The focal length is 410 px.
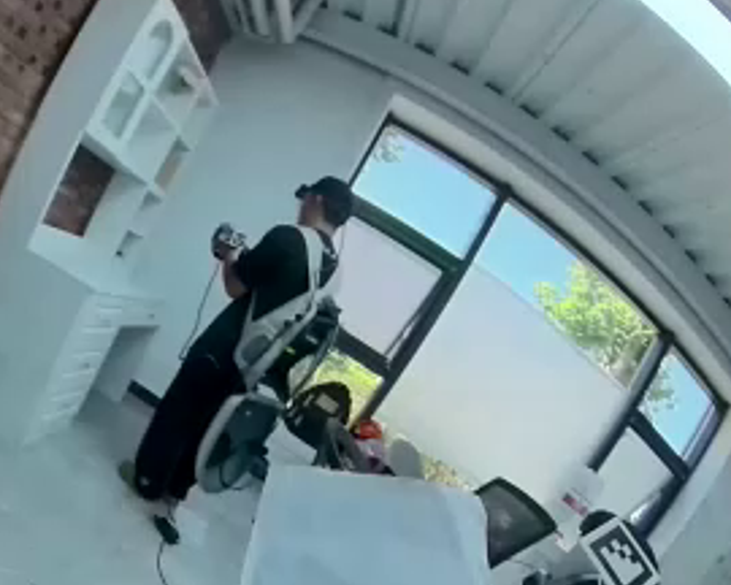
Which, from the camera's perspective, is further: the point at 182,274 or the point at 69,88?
the point at 182,274

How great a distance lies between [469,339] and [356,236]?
116.1 cm

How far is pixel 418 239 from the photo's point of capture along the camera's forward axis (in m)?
3.381

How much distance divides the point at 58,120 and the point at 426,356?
284.3 cm

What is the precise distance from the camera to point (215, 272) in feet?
8.882

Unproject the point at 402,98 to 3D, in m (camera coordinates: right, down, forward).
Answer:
(0.326, -1.393, 3.186)

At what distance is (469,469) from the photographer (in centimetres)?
335.2

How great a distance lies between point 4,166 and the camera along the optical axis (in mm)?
1395

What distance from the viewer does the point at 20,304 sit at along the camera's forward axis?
132.3cm

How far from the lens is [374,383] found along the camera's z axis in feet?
10.574

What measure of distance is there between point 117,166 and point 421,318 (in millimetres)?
2348

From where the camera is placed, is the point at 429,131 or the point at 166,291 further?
the point at 429,131

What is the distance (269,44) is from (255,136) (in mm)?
762

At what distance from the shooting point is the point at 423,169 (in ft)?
11.293

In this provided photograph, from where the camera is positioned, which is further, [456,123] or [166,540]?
[456,123]

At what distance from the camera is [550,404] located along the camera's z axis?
11.582 ft

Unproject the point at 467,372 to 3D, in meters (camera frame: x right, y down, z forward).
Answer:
(0.803, 0.590, 3.392)
